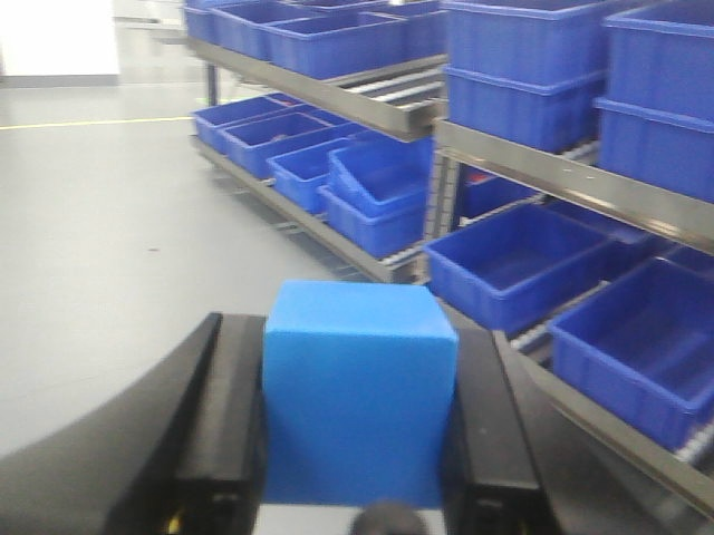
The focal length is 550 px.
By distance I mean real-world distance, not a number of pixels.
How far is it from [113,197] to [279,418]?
2.97m

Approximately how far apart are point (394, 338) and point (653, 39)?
1.00 metres

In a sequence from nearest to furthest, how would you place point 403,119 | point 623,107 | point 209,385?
point 209,385, point 623,107, point 403,119

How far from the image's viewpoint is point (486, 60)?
1.23 m

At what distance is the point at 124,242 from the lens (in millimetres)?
2387

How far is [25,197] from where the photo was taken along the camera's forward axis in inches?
107.64

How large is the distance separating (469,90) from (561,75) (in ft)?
1.22

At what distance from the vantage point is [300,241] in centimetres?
249.5

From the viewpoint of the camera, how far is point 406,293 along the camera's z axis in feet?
0.36

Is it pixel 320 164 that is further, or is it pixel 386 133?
pixel 320 164

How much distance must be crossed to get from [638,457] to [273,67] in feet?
5.72

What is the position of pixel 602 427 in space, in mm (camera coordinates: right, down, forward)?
(599, 432, 1294)

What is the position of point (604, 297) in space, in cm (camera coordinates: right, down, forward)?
(66.2, 14.2, 142.1)

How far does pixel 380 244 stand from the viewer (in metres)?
1.87

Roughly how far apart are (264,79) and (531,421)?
7.357 ft

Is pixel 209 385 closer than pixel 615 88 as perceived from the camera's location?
Yes

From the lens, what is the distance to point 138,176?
311.5cm

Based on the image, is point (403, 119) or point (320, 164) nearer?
point (403, 119)

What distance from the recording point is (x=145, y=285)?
208.0cm

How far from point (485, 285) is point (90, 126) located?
338.8cm

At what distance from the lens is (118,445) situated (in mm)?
70

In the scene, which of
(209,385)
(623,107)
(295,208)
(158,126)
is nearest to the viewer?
(209,385)

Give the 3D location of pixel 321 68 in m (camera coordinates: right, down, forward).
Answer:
(-0.080, -0.619, 1.985)
